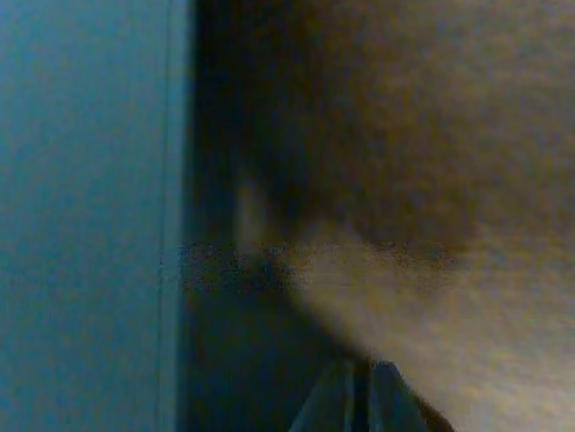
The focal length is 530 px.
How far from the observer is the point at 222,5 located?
0.131 m

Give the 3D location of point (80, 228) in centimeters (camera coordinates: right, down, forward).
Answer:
(-4.6, 0.3, 12.6)

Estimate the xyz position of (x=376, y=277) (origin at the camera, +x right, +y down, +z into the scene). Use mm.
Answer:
(22, 15, 131)

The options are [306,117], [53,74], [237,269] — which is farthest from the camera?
[237,269]

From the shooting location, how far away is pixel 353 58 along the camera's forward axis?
10.7 cm

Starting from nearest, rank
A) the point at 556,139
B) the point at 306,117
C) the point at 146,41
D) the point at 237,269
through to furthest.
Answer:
the point at 556,139, the point at 146,41, the point at 306,117, the point at 237,269

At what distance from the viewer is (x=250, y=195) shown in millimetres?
157

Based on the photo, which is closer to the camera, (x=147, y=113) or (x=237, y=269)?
(x=147, y=113)

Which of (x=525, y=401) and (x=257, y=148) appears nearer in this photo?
(x=525, y=401)

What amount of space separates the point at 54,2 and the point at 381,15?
99 millimetres

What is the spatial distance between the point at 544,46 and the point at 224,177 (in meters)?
0.104

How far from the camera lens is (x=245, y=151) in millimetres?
149

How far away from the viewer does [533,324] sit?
0.337ft

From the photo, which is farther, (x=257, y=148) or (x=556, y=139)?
(x=257, y=148)

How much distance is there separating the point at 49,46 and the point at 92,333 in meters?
0.083

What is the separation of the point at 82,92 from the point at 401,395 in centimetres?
9.9

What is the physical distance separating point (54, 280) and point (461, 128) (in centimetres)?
10.4

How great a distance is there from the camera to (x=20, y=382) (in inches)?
6.23

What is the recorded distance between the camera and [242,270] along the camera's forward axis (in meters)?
0.179

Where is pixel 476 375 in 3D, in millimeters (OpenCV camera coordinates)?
(44, 37, 121)

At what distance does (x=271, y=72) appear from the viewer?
12.8 centimetres

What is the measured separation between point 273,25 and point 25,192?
3.64 inches

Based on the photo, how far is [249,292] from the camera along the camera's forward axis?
181 millimetres
